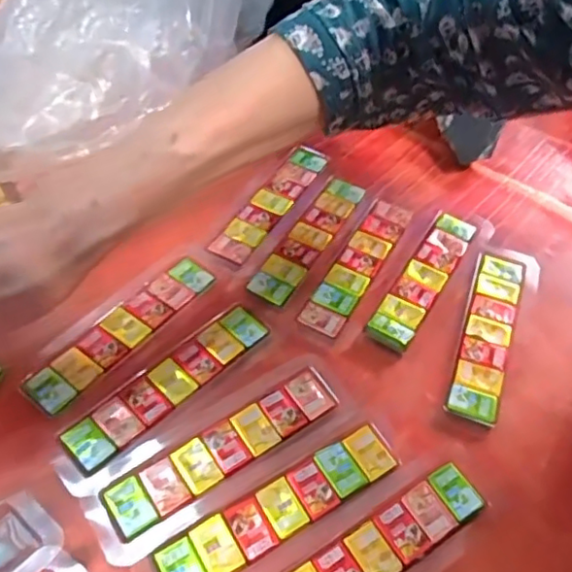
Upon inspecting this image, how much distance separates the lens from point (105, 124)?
37.7cm

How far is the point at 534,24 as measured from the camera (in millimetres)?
265

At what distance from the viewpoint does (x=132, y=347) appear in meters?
0.336

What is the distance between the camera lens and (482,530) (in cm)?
28.3

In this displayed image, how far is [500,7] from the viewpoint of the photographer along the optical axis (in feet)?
0.865

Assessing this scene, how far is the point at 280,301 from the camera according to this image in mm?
359

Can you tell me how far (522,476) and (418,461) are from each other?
5.5 centimetres

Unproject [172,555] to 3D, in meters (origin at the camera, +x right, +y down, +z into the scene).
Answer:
(-0.050, 0.120, 0.268)

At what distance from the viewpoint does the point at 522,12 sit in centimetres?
26.3

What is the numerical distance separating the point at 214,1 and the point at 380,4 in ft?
0.553

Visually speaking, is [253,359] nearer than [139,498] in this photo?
No

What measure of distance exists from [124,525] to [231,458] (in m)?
0.056

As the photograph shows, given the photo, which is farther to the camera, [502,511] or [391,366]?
[391,366]

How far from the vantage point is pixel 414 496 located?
0.941ft

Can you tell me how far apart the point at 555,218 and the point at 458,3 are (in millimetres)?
203

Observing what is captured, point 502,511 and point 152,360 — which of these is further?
point 152,360

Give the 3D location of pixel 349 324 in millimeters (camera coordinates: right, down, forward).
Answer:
(38, 23, 350)

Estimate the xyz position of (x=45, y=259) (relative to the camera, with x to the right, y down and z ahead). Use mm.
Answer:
(-103, -11, 262)

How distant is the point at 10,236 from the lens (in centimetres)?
26.0

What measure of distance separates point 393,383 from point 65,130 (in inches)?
9.54
